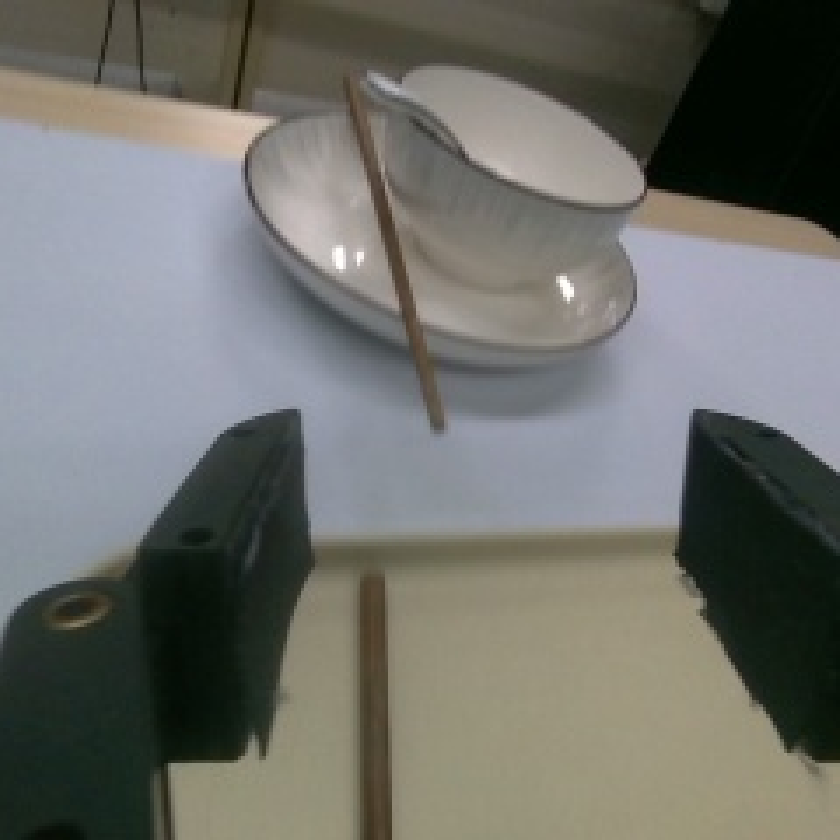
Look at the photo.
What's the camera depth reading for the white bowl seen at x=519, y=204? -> Roughly 28.4 centimetres from the viewpoint.
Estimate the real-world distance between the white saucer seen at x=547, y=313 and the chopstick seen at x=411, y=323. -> Looks like 10.3 centimetres.
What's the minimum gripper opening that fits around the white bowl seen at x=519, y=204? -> Best guess: 10.2 centimetres.
